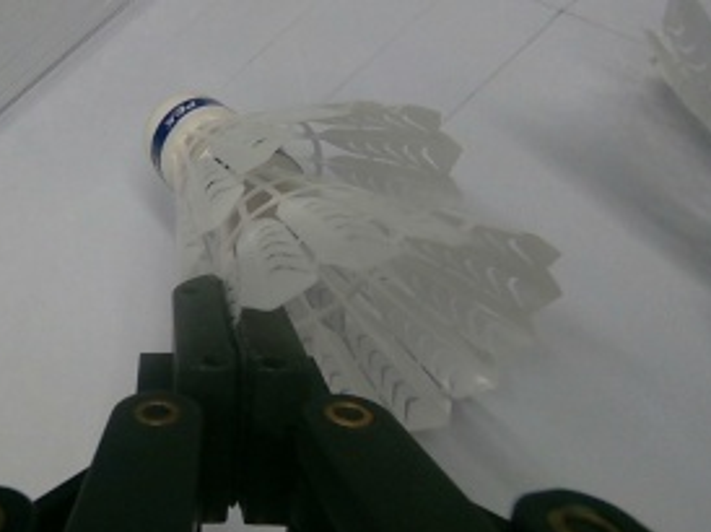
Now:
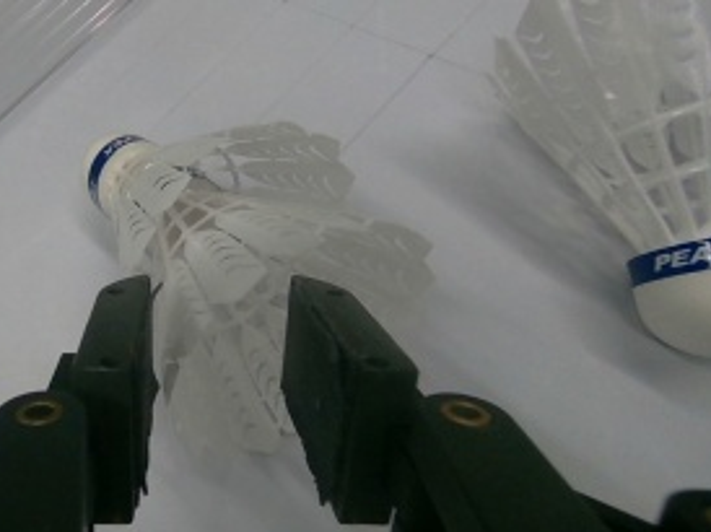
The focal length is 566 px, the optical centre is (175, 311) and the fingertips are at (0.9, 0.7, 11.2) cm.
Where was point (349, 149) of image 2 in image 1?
[455, 116]
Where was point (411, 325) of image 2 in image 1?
[524, 344]
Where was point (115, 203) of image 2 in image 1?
[182, 169]
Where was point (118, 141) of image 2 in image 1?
[191, 102]
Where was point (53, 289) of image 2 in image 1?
[107, 254]
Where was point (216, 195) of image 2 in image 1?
[290, 176]
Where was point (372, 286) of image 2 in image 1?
[475, 291]
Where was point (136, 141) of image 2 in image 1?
[211, 104]
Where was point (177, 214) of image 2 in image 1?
[242, 195]
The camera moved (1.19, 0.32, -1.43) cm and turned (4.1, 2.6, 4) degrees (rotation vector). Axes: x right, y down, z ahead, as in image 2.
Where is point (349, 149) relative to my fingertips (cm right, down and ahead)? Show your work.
Same point in image 1: (455, 116)
Lens distortion: small
With the camera's turn undone = (455, 116) rotated by (-4.1, -2.6, -4) degrees = (406, 146)
Parallax in x = 406 - 349 = 57 px
Pixels from centre = 406 - 175 = 231 px
Depth = (focal length × move right - pixels from centre × move ahead) / parallax = (566 × 1.19 - 231 × (-1.43)) / 57 = (673.54 - (-330.33)) / 57 = 1003.87 / 57 = 17.6 cm
Right of the camera = (x - centre x) × depth / focal length = (349 - 175) × 17.6 / 566 = 5.4 cm
Down from the camera = (y - centre y) × depth / focal length = (149 - 311) × 17.6 / 566 = -5.0 cm
From the fingertips = (right, down, depth) - fingertips = (5.4, -5.0, 17.6) - (0.9, 0.7, 11.2) = (4.5, -5.7, 6.4) cm
Between the fingers? no
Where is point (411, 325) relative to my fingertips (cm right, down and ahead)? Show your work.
Same point in image 1: (524, 344)
Lens distortion: small
With the camera's turn undone = (524, 344) rotated by (-4.1, -2.6, -4) degrees = (494, 360)
Parallax in x = 494 - 411 = 83 px
Pixels from centre = 494 - 175 = 319 px
Depth = (focal length × move right - pixels from centre × move ahead) / parallax = (566 × 1.19 - 319 × (-1.43)) / 83 = (673.54 - (-456.17)) / 83 = 1129.71 / 83 = 13.6 cm
Right of the camera = (x - centre x) × depth / focal length = (411 - 175) × 13.6 / 566 = 5.7 cm
Down from the camera = (y - centre y) × depth / focal length = (325 - 311) × 13.6 / 566 = 0.3 cm
From the fingertips = (right, down, depth) - fingertips = (5.7, 0.3, 13.6) - (0.9, 0.7, 11.2) = (4.8, -0.4, 2.4) cm
Between the fingers? no
